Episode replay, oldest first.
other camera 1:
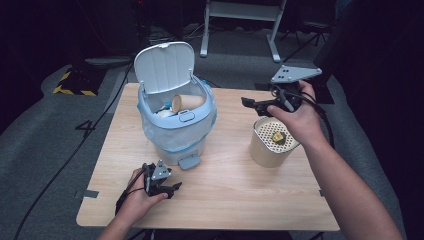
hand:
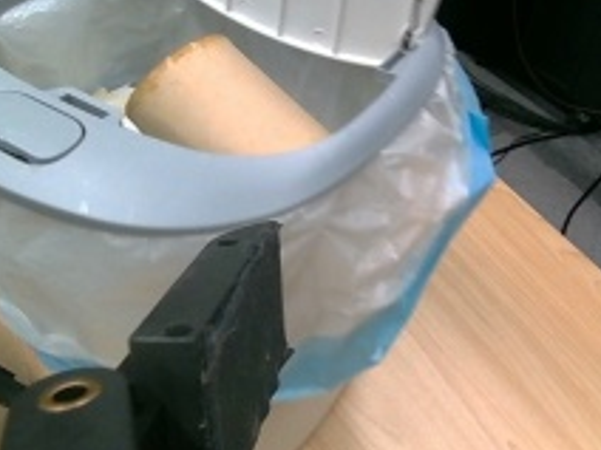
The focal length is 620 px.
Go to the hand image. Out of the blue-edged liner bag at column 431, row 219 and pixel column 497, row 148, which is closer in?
the blue-edged liner bag at column 431, row 219

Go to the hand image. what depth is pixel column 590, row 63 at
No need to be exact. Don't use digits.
one hundred fifty-six centimetres

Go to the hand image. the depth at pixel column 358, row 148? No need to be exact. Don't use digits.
twenty-two centimetres

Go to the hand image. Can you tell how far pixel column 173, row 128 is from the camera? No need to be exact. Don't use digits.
twenty-seven centimetres

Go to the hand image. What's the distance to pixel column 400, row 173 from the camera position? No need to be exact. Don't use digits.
twenty-four centimetres

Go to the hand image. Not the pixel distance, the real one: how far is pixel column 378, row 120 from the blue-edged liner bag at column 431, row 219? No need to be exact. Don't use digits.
five centimetres

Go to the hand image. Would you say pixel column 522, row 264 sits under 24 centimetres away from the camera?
no

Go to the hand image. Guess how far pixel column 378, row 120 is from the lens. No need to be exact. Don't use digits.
twenty-three centimetres

